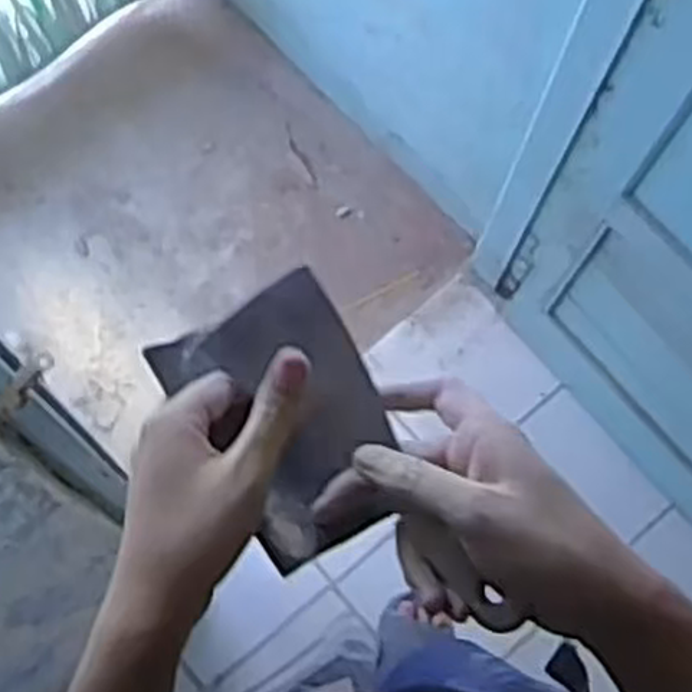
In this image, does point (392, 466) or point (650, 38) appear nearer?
point (392, 466)

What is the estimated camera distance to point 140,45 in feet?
8.192

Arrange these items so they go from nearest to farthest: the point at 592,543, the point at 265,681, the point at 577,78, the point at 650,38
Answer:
1. the point at 592,543
2. the point at 650,38
3. the point at 577,78
4. the point at 265,681

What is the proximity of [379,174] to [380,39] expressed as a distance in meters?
0.388

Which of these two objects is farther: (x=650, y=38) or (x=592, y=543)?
(x=650, y=38)

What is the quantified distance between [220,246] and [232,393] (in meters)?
1.937

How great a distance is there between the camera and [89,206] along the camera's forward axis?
2.449m

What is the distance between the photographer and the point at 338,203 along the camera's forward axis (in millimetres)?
2455

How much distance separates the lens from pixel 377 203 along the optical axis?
2446mm

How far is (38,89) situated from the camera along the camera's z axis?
2466 millimetres

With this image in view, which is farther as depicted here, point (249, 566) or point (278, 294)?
point (249, 566)

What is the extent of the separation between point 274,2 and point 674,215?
1246mm

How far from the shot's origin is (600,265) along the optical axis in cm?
168.3

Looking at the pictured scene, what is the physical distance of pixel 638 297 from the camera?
164.9 centimetres

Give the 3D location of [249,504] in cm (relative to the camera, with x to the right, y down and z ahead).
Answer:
(-4.5, 7.3, 49.5)

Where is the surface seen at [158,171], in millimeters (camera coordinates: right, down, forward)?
(-436, -405, 2472)

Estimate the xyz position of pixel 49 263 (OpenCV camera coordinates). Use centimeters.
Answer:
(-67.2, -18.6, 239.4)

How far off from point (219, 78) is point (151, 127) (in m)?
0.195

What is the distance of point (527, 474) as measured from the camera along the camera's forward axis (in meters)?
0.492

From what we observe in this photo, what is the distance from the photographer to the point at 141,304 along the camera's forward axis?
2.410 meters

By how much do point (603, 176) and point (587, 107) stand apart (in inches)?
4.28

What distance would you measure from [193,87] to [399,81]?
0.551 metres

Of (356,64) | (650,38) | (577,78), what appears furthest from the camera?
(356,64)
